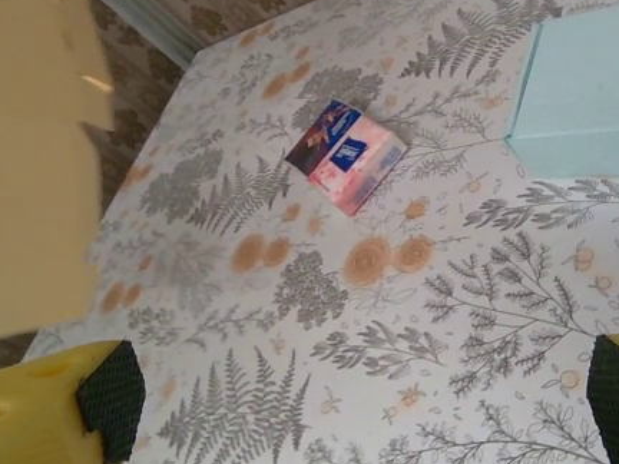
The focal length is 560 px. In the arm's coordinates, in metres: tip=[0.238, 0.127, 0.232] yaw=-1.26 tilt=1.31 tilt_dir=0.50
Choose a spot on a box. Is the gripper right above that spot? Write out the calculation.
Box: at (347, 151)
Spot straight below the gripper: below the image
Gap right in the image: about -0.144 m
Gap up in the image: about 0.295 m
Image right, in the arm's axes = (cos(yaw), sin(yaw)) = (cos(-1.26), sin(-1.26)) = (0.306, -0.952)
Image up, in the arm's axes = (-sin(yaw), cos(yaw)) = (0.952, 0.306)
Move = gap right * image right + gap up * image up = -0.144 * (0.306, -0.952) + 0.295 * (0.952, 0.306) = (0.237, 0.227) m
Target = tip + move = (0.238, 0.127) + (0.237, 0.227) = (0.475, 0.354) m
Distance to move = sqrt(0.237^2 + 0.227^2) = 0.328 m
Lined up (within 0.02 m)? 0.328 >= 0.02, so no
